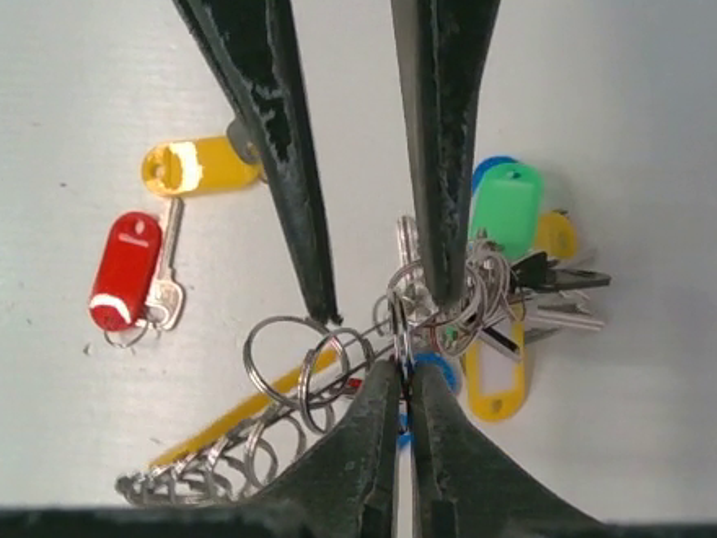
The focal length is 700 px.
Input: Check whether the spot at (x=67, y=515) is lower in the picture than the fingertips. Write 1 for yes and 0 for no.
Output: 1
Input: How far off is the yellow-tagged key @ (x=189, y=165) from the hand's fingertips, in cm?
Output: 17.0 cm
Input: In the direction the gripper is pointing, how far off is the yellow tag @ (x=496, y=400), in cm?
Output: 5.6 cm
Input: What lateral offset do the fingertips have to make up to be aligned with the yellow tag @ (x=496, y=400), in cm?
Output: 3.4 cm to the right
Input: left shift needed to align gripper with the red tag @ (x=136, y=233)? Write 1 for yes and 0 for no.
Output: 1
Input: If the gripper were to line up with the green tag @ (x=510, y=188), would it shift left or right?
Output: Right
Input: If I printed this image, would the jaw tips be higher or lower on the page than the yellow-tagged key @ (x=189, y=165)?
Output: Lower
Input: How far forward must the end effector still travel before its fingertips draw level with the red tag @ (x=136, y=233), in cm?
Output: 11.5 cm
